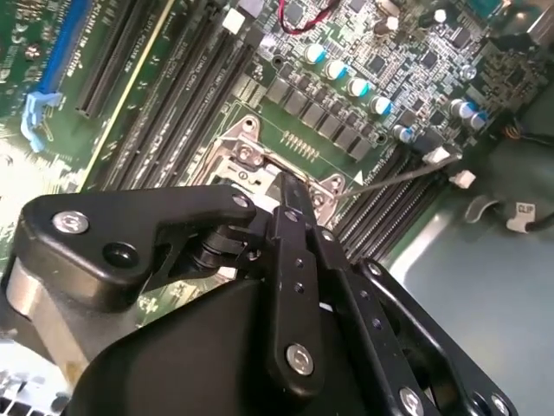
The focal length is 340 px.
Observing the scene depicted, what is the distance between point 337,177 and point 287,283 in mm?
112

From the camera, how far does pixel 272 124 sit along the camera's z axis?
0.17 meters

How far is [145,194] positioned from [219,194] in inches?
0.99

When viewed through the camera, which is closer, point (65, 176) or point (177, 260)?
point (177, 260)

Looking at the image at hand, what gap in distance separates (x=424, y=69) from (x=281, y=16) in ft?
0.24

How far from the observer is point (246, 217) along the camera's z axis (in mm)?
107

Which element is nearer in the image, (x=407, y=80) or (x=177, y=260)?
(x=177, y=260)

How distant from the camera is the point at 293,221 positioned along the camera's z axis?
0.12m

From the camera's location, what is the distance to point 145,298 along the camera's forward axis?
20.6 cm

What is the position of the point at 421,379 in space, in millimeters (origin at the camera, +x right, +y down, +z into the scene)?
(40, 48, 95)

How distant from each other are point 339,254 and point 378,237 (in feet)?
0.31

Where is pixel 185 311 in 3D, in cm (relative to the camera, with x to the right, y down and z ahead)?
(-1.9, 2.1, 7.0)

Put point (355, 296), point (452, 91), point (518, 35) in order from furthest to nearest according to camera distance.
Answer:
point (452, 91) > point (518, 35) > point (355, 296)

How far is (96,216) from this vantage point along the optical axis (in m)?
0.07

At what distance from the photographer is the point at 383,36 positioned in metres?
0.16

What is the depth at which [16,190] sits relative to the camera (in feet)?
0.57

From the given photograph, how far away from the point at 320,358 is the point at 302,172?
0.407 ft

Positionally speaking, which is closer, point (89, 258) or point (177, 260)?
point (89, 258)

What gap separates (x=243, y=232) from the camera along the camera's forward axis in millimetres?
106

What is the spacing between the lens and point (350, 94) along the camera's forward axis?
0.17 meters

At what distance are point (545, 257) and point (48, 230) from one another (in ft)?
0.57

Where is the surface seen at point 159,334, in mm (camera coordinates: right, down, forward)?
(-21, 23, 62)

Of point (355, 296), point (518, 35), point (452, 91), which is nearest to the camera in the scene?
point (355, 296)
